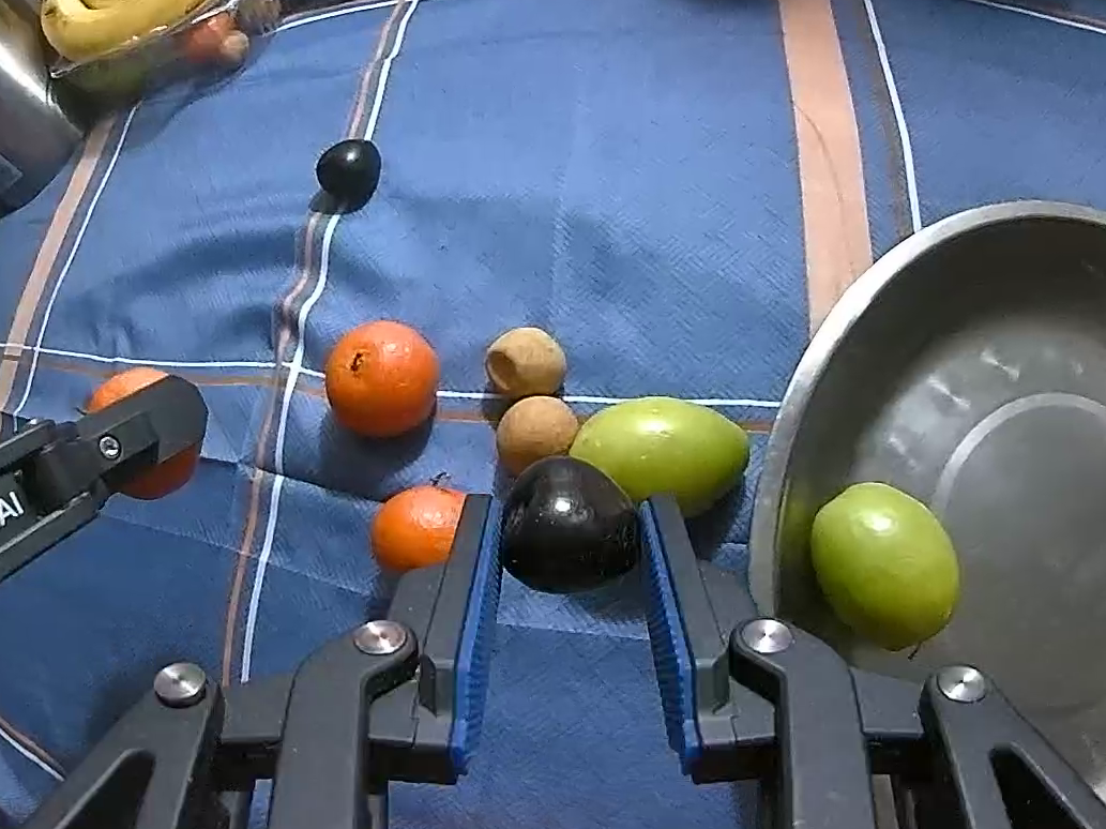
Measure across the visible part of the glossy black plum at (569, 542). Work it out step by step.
Real size ~ 2.6 cm
Edge pixels: (569, 456), (569, 591)
Size in pixels = 591 - 456 = 135 px
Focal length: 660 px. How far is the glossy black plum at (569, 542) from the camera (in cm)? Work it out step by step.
Depth = focal length * real size / size in pixels = 660 * 2.6 / 135 = 12.7 cm
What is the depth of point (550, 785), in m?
0.174
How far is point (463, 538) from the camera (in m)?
0.104
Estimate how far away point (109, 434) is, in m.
0.116
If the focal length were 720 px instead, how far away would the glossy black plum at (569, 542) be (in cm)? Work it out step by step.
Depth = focal length * real size / size in pixels = 720 * 2.6 / 135 = 13.9 cm
